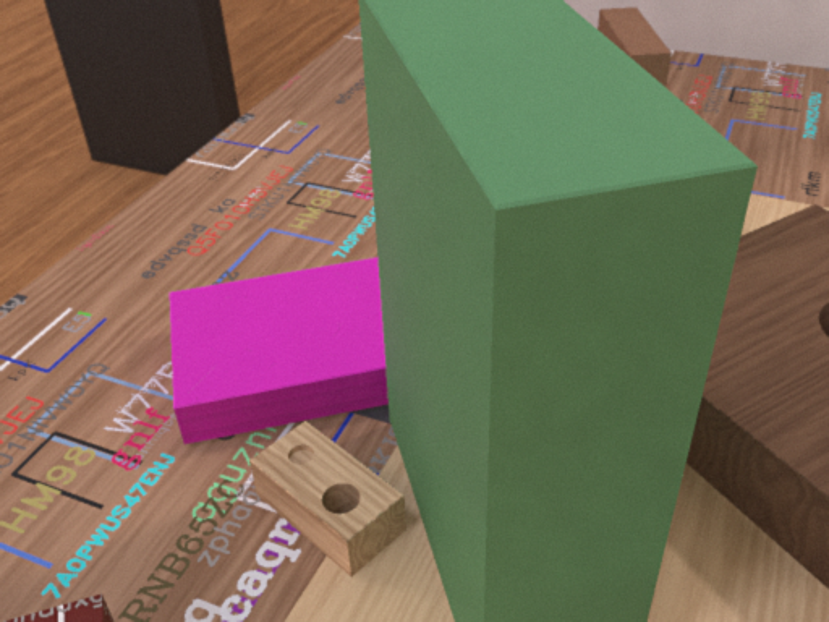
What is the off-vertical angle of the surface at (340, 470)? 90°
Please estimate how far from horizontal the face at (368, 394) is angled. 90°
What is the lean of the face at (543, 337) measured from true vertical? 0°
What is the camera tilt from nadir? 51°
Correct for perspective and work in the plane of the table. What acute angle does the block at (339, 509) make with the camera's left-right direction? 44°
